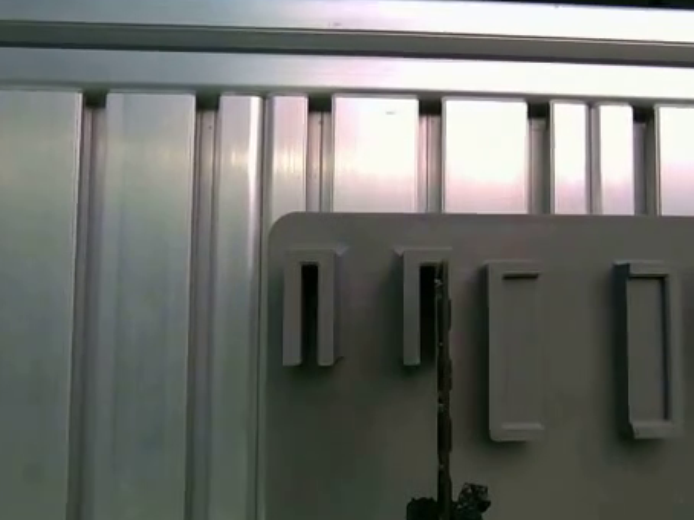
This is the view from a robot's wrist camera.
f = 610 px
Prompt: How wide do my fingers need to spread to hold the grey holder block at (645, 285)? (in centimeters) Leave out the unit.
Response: 2.1

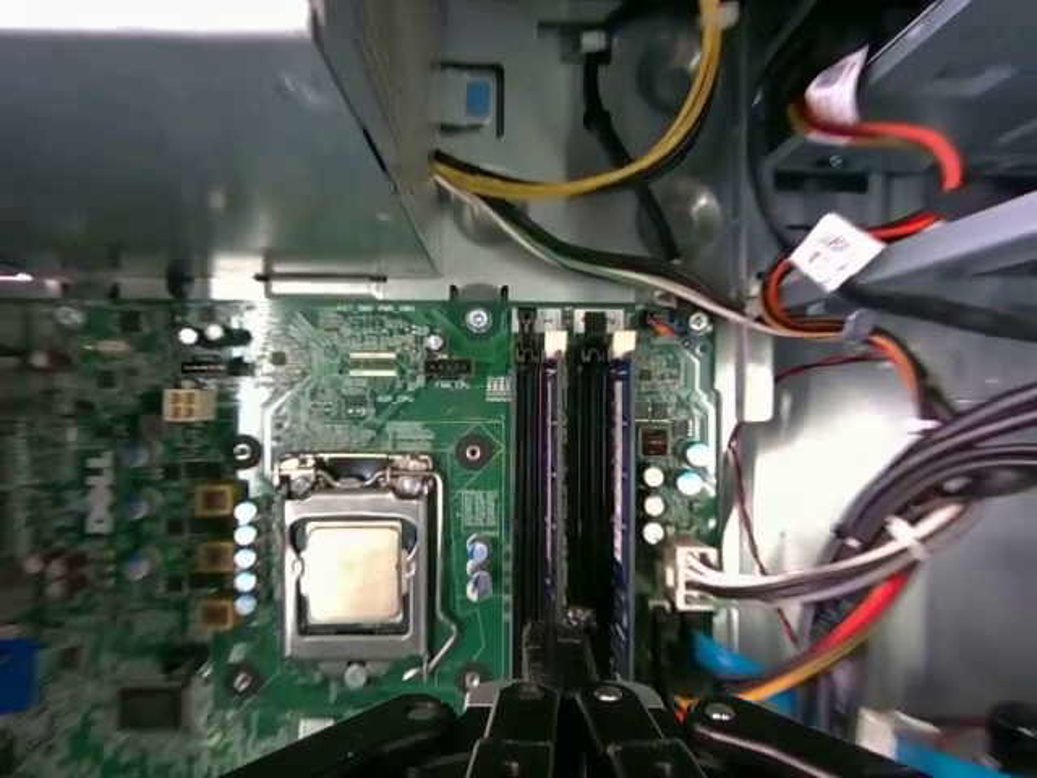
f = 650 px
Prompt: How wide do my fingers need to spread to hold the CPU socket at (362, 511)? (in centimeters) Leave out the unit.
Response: 4.6

